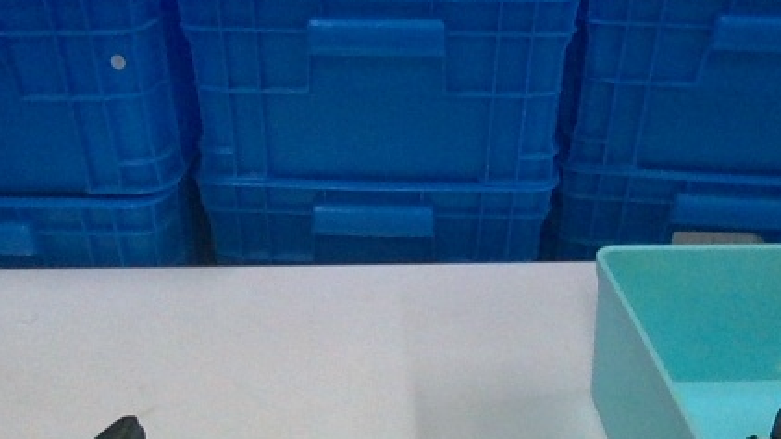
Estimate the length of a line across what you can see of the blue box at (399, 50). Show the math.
True span ≈ 28.6 cm
Endpoints: (193, 50), (565, 50)
Span in the image = 565 − 193 = 372 px
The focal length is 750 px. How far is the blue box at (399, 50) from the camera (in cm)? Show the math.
Distance from the camera = focal length × true span / span in the image = 750 × 28.6 / 372 = 57.7 cm
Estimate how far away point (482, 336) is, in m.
0.530
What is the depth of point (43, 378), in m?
0.490
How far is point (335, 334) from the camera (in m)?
0.531
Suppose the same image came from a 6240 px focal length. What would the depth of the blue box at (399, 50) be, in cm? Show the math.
Distance from the camera = focal length × true span / span in the image = 6240 × 28.6 / 372 = 479.7 cm
